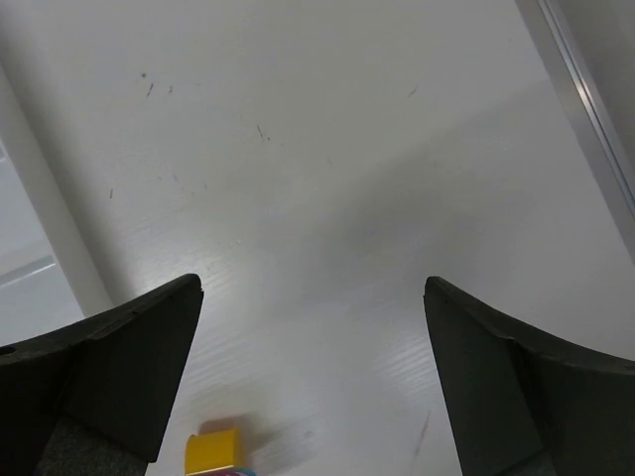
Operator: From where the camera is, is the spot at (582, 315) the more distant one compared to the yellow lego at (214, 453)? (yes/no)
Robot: yes
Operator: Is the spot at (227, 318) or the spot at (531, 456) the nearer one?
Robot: It looks like the spot at (531, 456) is nearer.
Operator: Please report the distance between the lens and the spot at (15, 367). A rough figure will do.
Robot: The spot at (15, 367) sits about 6 cm away.
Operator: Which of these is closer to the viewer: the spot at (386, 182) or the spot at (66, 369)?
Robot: The spot at (66, 369) is nearer.
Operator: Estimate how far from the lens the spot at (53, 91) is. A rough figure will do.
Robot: About 28 cm.
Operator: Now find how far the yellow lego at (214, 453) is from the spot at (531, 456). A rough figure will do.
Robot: About 23 cm.
